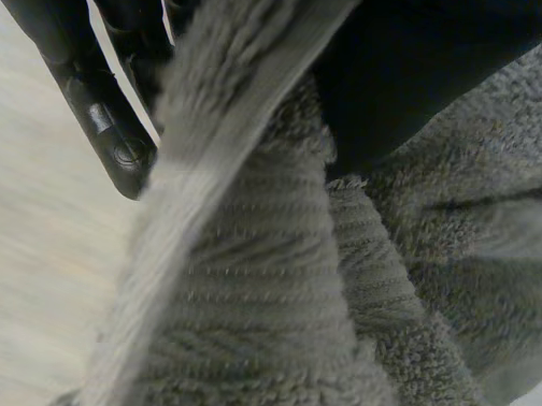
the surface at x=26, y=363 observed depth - 54.1 cm
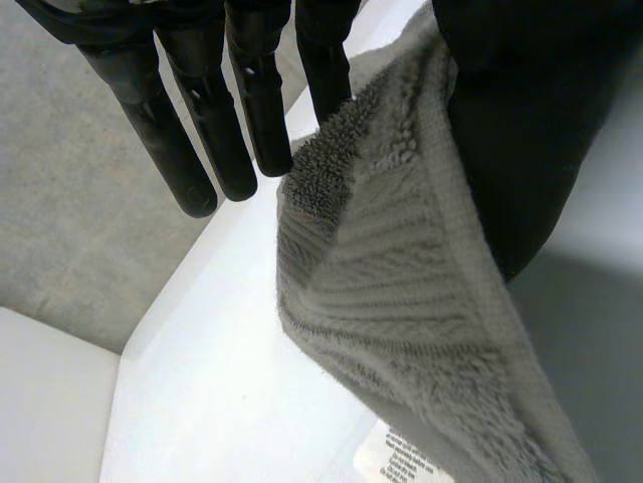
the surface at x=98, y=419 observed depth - 48.0 cm
